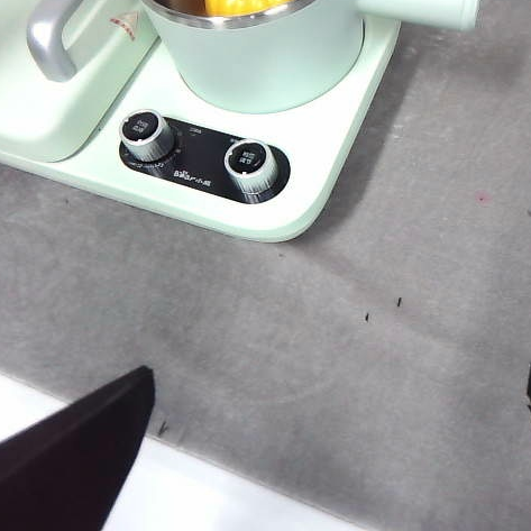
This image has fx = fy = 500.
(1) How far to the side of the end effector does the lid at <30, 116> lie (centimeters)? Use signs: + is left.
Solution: +22.2
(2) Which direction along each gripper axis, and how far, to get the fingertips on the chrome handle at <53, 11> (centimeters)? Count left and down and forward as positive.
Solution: +20.0, -10.6, +28.7
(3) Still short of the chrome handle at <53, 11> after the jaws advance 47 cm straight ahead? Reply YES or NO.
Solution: NO
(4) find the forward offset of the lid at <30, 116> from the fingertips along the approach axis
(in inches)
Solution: 10.7
